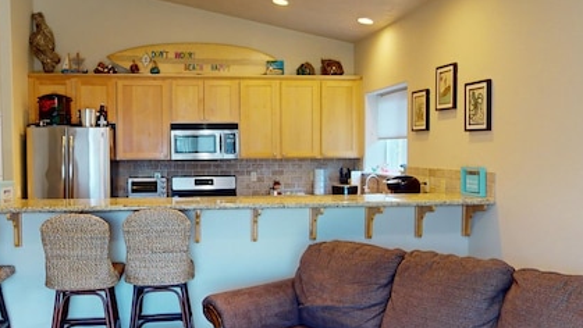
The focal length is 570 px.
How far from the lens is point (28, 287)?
364cm

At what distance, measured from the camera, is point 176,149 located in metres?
6.29

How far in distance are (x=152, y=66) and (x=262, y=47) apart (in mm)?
1302

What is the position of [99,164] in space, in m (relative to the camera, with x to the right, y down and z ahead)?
(-1.93, 0.01, 5.60)

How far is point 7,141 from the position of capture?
522 centimetres

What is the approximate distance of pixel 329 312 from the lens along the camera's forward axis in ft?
9.99

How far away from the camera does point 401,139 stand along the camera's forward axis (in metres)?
5.92

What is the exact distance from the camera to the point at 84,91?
6078mm

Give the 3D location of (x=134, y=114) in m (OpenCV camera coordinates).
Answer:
(-1.74, -0.55, 6.21)

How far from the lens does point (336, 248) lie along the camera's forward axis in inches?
130

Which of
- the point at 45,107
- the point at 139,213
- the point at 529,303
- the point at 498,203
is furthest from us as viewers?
the point at 45,107

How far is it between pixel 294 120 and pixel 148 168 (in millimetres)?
1782

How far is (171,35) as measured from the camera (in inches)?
258

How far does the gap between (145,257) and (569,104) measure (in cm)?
253

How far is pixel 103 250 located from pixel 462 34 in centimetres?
298

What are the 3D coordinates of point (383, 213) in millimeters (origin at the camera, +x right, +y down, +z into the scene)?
(647, 353, 4141)

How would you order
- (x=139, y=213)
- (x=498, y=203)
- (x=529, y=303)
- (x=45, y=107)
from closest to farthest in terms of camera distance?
(x=529, y=303) < (x=139, y=213) < (x=498, y=203) < (x=45, y=107)

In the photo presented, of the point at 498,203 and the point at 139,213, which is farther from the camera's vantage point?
the point at 498,203

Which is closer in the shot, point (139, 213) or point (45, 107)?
point (139, 213)

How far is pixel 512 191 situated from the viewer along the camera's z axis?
3788 mm

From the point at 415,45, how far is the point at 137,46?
3153mm

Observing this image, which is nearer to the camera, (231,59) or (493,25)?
(493,25)

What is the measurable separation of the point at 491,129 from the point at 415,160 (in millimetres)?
1247
